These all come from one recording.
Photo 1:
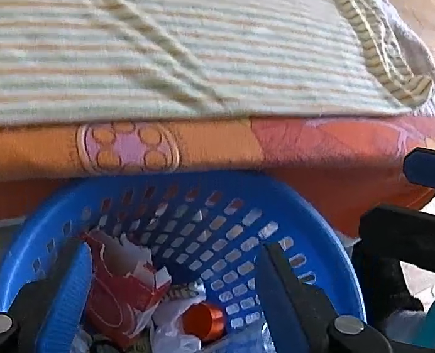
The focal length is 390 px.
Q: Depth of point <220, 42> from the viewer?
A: 9.8in.
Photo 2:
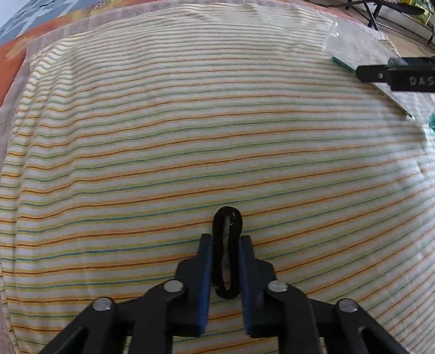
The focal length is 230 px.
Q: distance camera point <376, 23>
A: 46.0in.
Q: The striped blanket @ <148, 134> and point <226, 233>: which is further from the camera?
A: The striped blanket @ <148, 134>.
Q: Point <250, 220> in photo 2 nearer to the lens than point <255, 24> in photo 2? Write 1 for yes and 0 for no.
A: 1
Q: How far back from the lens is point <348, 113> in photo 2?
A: 7.0in.
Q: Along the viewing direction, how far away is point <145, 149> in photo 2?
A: 5.7in.
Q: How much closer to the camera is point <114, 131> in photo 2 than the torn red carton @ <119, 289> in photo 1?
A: 6.1in.
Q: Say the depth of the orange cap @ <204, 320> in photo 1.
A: 15.9in.
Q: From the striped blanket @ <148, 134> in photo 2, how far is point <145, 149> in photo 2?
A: 0.5in.
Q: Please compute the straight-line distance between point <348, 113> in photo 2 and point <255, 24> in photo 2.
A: 6.3in.
